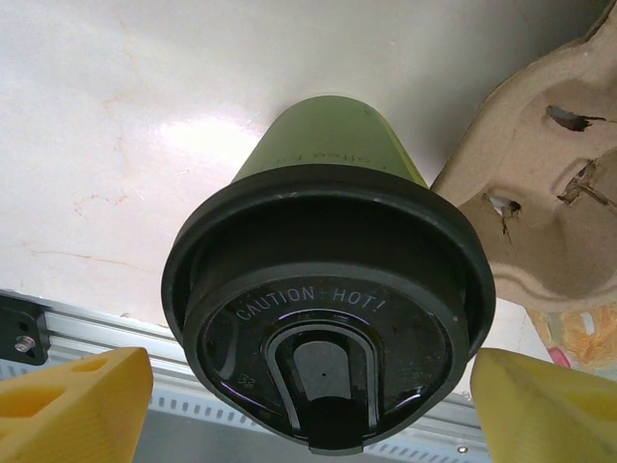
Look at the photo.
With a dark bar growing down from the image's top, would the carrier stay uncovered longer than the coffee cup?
No.
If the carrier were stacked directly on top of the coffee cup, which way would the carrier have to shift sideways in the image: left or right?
Left.
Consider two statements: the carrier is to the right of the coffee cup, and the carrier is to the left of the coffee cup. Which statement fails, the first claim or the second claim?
The second claim.
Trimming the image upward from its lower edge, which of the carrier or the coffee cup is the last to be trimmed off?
The carrier.
